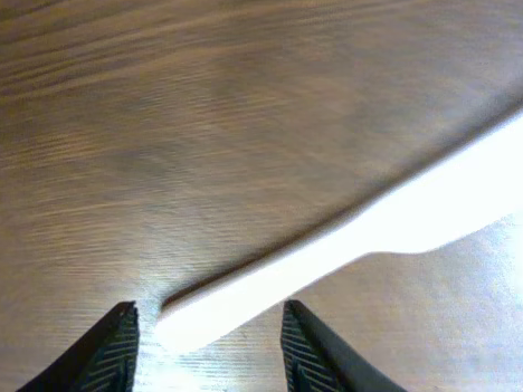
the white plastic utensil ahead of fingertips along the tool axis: 0.03 m
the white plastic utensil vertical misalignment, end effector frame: 0.03 m up
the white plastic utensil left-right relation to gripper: Right
